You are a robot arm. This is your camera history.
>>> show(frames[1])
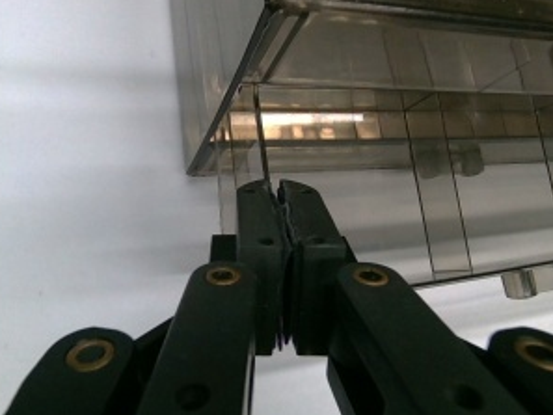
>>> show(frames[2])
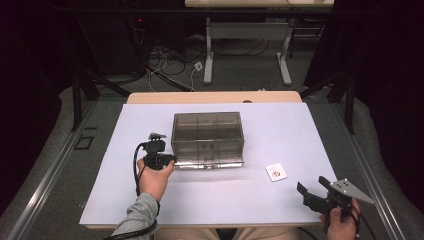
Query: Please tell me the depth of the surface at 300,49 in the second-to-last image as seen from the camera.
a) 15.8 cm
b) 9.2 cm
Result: b
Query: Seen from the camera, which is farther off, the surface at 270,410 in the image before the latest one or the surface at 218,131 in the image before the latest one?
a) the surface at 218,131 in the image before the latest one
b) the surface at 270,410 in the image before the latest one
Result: b
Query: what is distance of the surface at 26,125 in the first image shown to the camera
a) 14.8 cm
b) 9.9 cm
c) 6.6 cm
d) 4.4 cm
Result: a
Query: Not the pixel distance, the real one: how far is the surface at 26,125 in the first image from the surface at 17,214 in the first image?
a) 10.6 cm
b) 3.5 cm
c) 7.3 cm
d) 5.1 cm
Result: b
